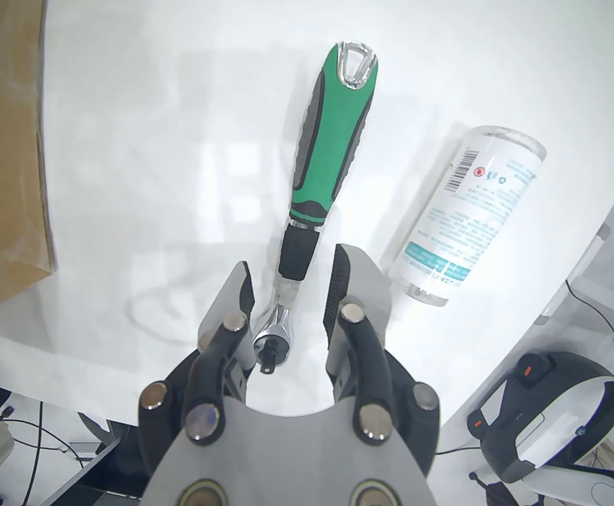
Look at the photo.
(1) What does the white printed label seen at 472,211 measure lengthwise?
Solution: 9.9 centimeters
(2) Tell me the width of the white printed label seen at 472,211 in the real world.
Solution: 3.9 centimeters
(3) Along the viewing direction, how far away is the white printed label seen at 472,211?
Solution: 11.5 centimeters
